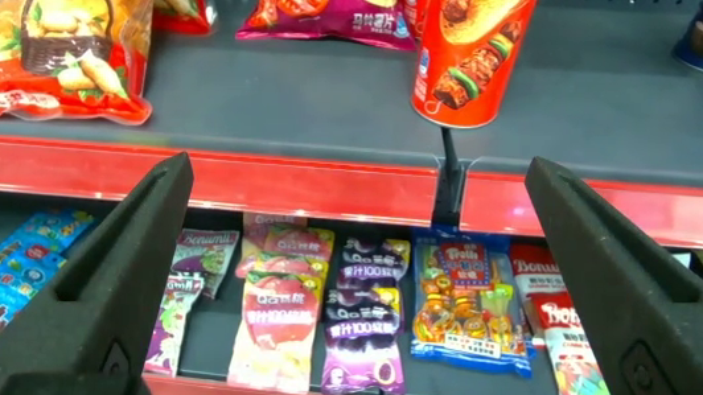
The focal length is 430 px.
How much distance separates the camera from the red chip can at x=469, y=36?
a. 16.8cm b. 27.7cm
b. 27.7cm
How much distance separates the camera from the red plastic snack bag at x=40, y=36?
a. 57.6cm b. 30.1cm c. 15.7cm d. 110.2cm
b. 30.1cm
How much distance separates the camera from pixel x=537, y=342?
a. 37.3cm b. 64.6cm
b. 64.6cm
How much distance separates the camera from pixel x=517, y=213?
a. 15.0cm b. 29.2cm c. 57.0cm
b. 29.2cm
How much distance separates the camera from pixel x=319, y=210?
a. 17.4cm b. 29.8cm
b. 29.8cm
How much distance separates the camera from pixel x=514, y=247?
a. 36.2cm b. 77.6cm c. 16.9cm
b. 77.6cm
